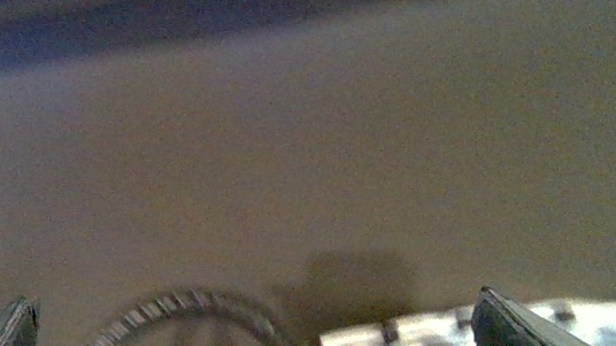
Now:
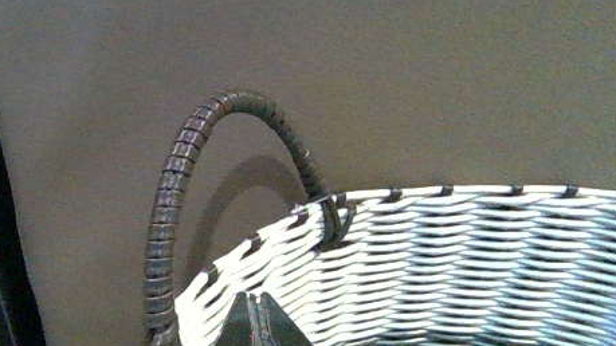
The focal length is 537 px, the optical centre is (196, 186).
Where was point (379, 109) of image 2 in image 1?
[357, 237]
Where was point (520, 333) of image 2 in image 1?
out of view
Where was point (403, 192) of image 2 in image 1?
[400, 330]
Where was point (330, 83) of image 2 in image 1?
[286, 217]
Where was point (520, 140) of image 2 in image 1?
[565, 256]
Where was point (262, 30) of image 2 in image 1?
[182, 171]
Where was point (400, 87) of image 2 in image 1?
[382, 215]
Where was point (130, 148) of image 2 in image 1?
[72, 285]
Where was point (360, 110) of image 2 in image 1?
[333, 240]
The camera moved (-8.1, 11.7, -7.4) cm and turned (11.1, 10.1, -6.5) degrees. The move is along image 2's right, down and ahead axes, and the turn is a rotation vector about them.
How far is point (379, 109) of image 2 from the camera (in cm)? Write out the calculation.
Match in image 1: (357, 237)
Lens distortion: small
Without the rotation = (357, 237) rotated by (-11.1, -10.1, 6.5) degrees = (250, 354)
Parallax in y = 354 - 109 = 245 px
Pixels from centre = 354 - 186 = 168 px
Depth = (focal length * move down - pixels from centre * move ahead) / parallax = (537 * 11.7 - 168 * (-7.4)) / 245 = (6282.9 - (-1243.2)) / 245 = 7526.1 / 245 = 30.7 cm
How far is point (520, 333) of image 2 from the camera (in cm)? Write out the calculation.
Match in image 1: out of view, so can't triangulate
Depth by eye ~ 36.3 cm
